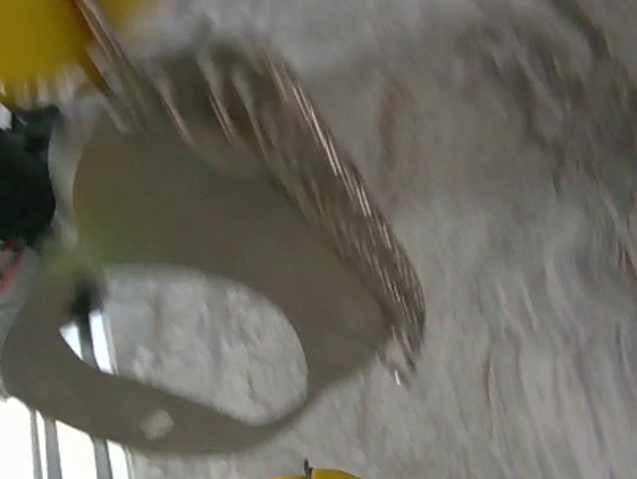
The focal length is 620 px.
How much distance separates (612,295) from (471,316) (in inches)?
2.44

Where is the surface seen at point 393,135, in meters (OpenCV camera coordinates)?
(0.044, -0.060, 0.366)

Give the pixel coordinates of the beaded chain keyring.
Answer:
(349,208)

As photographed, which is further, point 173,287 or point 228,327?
point 173,287

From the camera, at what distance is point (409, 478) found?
0.26 m

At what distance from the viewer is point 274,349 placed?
12.48 inches

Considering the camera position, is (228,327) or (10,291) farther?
(10,291)

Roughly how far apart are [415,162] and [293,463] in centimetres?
17.5

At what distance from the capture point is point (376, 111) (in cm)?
38.0

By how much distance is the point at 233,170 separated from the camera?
0.11m

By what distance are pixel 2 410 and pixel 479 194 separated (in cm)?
30.0

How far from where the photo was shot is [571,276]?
28.8cm

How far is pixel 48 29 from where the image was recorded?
0.281ft

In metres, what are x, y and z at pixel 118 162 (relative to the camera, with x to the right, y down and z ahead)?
(-0.033, -0.013, 0.102)

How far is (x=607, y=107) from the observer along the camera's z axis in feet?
1.08

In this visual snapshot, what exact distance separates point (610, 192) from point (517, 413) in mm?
119

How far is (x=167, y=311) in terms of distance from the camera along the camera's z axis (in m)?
0.35

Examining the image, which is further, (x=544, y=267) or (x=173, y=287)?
(x=173, y=287)
